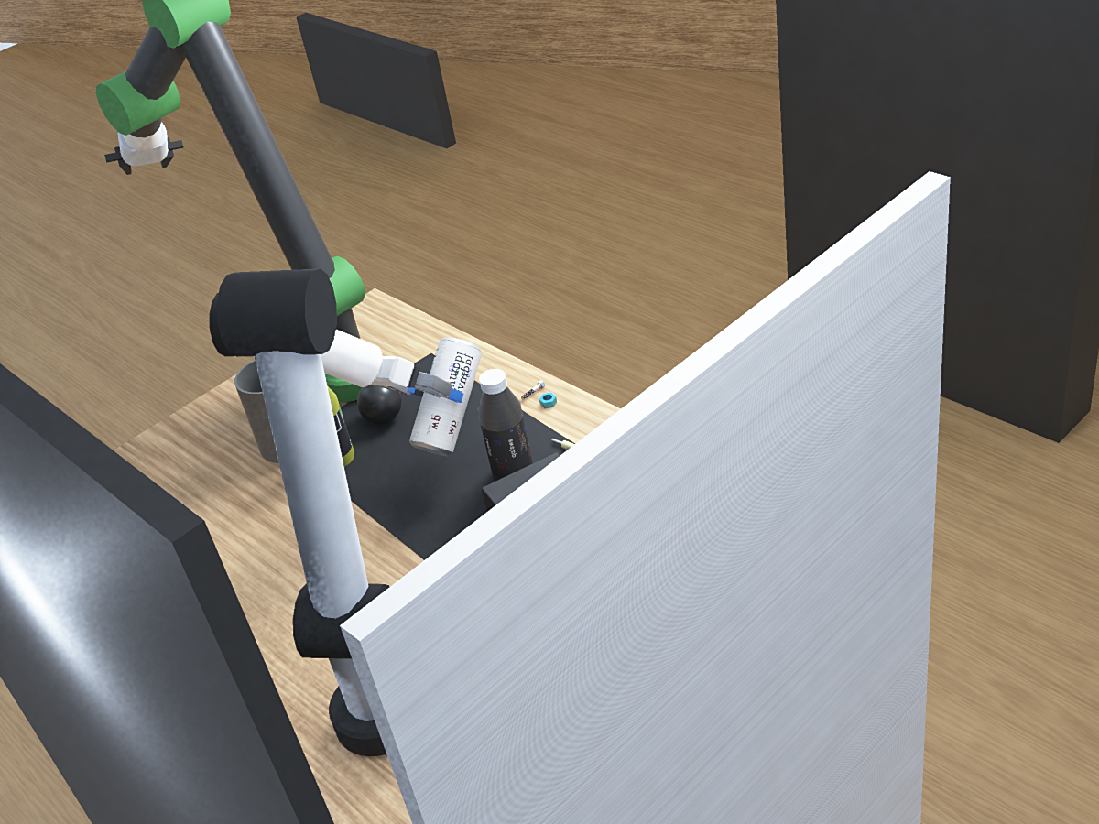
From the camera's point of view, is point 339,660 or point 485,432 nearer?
point 339,660

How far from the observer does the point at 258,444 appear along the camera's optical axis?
5.456 ft

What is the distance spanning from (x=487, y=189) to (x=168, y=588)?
10.845ft

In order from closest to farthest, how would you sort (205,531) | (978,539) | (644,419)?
(205,531) < (644,419) < (978,539)

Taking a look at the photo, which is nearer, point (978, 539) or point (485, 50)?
point (978, 539)

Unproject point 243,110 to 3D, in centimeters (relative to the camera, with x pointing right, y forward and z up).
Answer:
(-36.5, 156.2, 35.9)

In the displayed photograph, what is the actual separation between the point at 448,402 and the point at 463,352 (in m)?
0.062

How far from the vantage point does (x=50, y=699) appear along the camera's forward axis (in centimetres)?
145.8

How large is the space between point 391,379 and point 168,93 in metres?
0.481

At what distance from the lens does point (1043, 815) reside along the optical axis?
6.796 feet

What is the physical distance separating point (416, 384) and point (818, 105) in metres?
1.534

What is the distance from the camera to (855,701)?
4.534 feet

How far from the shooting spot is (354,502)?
5.195 ft

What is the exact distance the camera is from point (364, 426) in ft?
5.572

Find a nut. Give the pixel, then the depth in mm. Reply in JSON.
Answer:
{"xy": [548, 400], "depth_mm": 1667}

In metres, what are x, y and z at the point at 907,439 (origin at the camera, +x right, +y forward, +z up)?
(0.337, 1.235, -0.025)

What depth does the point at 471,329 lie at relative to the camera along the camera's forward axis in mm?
3375

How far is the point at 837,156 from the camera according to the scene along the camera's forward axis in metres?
2.734

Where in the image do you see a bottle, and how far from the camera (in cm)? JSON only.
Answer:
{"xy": [503, 426], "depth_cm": 150.3}
